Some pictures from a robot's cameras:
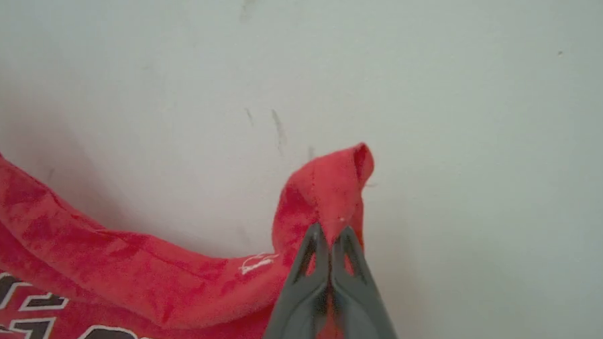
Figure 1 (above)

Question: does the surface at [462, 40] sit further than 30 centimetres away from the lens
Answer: No.

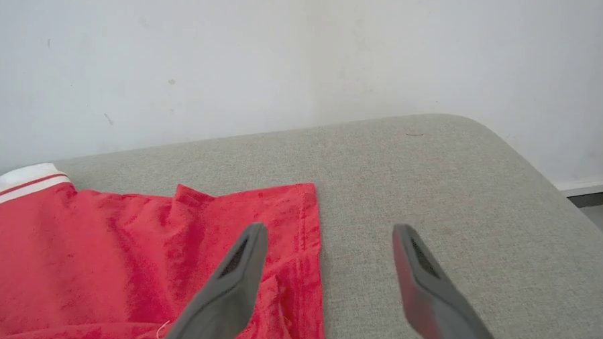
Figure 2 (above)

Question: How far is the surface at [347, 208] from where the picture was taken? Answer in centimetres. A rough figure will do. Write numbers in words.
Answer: Twenty-nine centimetres.

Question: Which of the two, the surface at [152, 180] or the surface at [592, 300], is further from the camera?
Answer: The surface at [152, 180].

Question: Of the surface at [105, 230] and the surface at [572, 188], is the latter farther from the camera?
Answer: Yes.

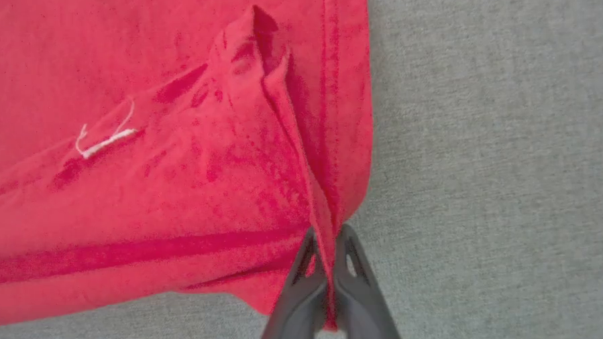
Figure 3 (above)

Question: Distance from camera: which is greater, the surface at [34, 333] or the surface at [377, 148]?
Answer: The surface at [34, 333].

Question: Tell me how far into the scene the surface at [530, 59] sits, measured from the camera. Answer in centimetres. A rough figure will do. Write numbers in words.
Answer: Thirteen centimetres.

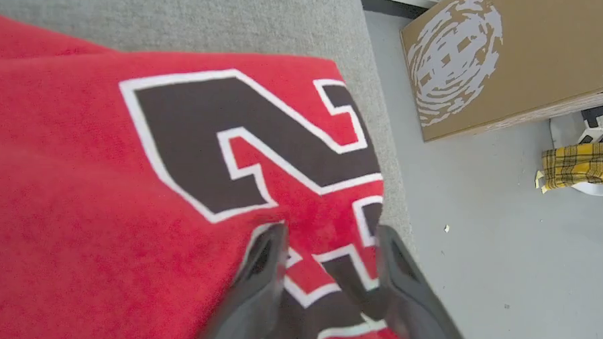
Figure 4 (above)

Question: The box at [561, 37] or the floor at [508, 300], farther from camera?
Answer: The floor.

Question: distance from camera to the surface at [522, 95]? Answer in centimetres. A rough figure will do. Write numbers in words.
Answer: Forty-nine centimetres.

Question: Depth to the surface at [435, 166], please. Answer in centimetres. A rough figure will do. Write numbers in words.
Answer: Sixty-eight centimetres.

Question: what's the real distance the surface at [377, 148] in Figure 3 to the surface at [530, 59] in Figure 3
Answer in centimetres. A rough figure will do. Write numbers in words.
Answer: Seven centimetres.

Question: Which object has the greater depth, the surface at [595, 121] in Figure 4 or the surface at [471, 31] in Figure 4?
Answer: The surface at [595, 121] in Figure 4.

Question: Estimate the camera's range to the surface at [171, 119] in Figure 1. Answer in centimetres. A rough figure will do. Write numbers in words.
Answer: Seventeen centimetres.

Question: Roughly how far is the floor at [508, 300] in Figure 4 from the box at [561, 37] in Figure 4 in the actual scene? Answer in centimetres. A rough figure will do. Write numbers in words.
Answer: Fifty-nine centimetres.

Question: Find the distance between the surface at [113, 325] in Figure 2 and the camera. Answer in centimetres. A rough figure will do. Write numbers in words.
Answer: Twenty-one centimetres.

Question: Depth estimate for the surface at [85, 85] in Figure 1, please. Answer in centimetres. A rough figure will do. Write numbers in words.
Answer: Eighteen centimetres.

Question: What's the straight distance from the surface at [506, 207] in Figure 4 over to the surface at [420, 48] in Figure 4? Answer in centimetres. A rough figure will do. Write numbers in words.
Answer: Forty-five centimetres.

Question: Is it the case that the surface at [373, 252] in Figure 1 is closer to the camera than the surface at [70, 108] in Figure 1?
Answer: Yes.

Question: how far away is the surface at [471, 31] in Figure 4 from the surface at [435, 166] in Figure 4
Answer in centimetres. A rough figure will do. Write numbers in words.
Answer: Twenty-six centimetres.

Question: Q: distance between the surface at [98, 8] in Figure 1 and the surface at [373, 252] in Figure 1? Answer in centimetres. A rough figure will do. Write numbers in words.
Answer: Seventeen centimetres.

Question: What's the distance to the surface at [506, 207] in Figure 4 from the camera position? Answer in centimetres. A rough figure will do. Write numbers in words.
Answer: Seventy-seven centimetres.

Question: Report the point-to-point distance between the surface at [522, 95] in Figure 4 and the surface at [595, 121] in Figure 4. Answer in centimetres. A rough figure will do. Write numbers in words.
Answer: Fifty centimetres.

